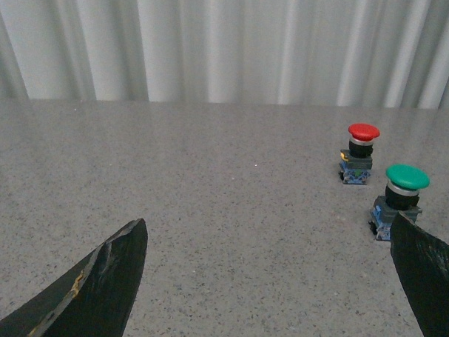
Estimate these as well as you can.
What lateral correction lines the TCP up with the red-capped pushbutton at (364, 132)? Use a full sentence.
The lateral shift required before the jaws line up with the red-capped pushbutton at (364, 132) is 15.0cm to the right.
Determine if the end effector, advanced 15cm along its pointing direction, would still be short of the red-capped pushbutton at (364, 132).
Yep
The green-capped pushbutton at (407, 177) sits on which side of the fingers, left or right? Use a full sentence.
Relative to the gripper, the green-capped pushbutton at (407, 177) is on the right.
What is the remaining forward travel for the fingers to reach the green-capped pushbutton at (407, 177)? Use a full sentence.
Only counting the approach direction, the green-capped pushbutton at (407, 177) is forward of the fingertip plane by 15.6cm.
